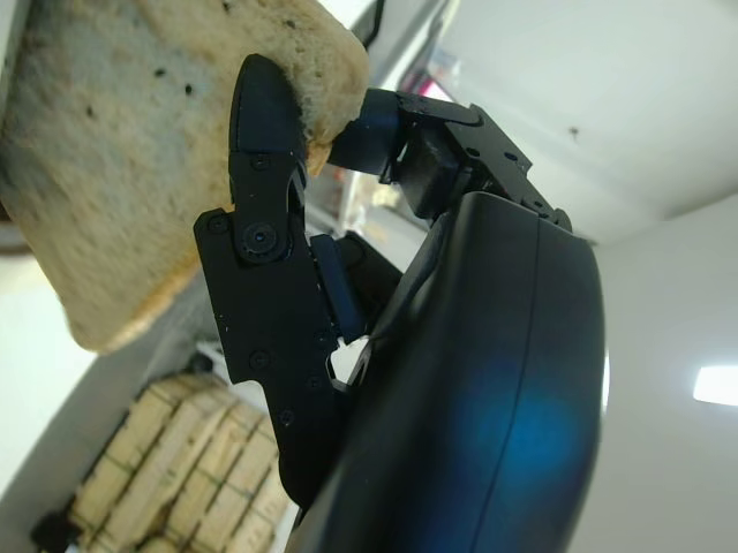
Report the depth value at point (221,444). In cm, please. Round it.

Roughly 282 cm.

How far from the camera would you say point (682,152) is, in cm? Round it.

Somewhere near 184 cm.

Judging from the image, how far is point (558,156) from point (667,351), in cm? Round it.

My estimate is 133 cm.

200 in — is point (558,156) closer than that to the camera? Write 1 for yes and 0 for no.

1

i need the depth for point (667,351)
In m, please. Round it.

Looks like 1.81 m.

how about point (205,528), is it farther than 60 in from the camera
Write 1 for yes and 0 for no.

1

